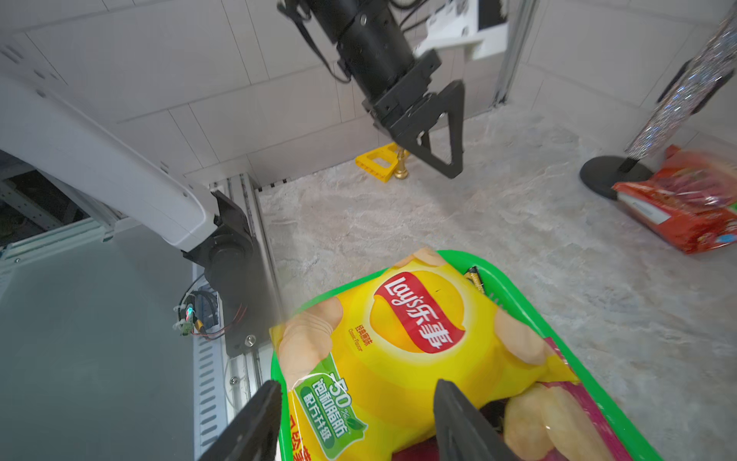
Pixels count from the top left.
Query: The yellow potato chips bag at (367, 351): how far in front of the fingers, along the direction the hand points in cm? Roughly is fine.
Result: about 9 cm
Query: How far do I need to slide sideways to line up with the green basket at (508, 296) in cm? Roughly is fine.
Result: right by 16 cm
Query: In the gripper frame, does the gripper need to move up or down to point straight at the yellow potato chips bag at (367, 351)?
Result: down
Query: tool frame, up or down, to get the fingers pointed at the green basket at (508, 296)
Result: down
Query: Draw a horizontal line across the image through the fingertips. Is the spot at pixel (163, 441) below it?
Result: yes
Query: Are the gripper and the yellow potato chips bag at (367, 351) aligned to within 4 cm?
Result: no
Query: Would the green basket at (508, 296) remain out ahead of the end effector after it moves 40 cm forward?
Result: no
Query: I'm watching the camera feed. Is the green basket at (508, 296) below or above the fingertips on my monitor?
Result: above
